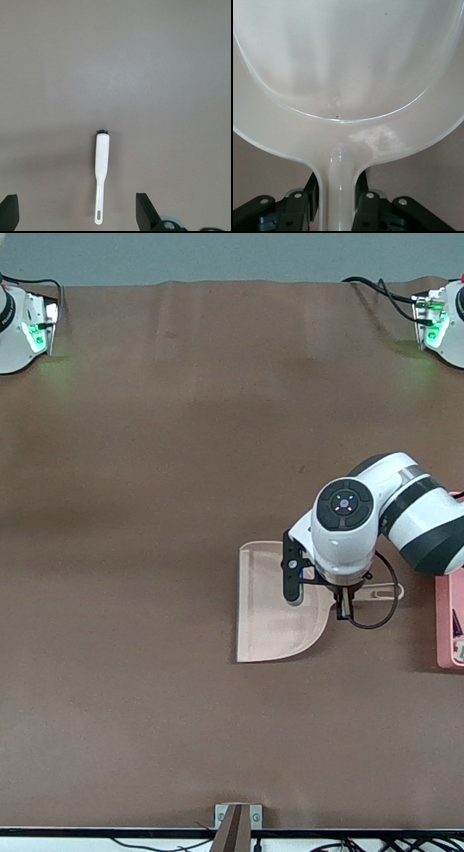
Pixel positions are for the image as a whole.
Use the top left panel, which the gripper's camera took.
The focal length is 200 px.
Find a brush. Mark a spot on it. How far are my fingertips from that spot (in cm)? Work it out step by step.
Where the fingertips would meet: at (77, 197), depth ≈ 16.4 cm
Brush: at (102, 160), depth ≈ 62.4 cm
Forward = object depth - fingertip depth = 62.4 - 16.4 = 46.0 cm
Right of the fingertips ≈ 4.8 cm
Down from the fingertips ≈ 5.1 cm
Distance = √(forward² + right² + down²) = √(46.0² + 4.8² + 5.1²) = 46.5 cm
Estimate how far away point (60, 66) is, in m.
0.628
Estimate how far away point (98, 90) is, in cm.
63.9
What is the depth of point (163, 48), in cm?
61.8
